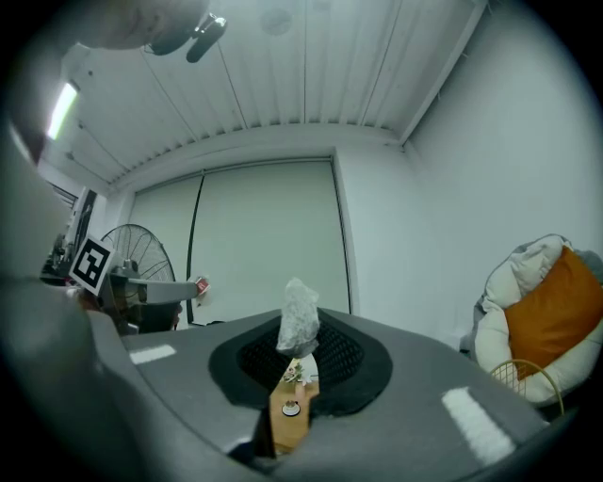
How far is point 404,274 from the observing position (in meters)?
1.11

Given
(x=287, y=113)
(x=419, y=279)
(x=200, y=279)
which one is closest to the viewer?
(x=200, y=279)

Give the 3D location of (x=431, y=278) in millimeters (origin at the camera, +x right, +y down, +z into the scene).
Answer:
(1280, 403, 1083)

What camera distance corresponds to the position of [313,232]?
144.3cm

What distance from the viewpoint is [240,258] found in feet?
4.53

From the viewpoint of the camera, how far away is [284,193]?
1.57m

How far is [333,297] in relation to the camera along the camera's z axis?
50.08 inches

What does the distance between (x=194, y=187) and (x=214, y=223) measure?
73.4cm

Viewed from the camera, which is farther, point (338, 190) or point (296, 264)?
point (338, 190)

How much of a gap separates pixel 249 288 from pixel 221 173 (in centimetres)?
152.9

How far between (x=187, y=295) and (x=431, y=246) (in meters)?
1.82

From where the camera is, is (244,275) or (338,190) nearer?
(244,275)

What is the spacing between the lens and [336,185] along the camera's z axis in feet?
5.14

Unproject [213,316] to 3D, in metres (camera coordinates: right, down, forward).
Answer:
(-0.918, 0.824, 1.218)

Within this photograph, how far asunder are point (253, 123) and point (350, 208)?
156.1cm

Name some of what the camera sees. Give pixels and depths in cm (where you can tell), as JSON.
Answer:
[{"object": "crumpled white tea bag", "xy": [298, 318]}, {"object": "small red-and-white paper tag", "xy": [200, 286], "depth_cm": 19.5}]

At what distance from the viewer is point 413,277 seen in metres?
1.10

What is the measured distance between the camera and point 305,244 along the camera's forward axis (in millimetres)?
1412
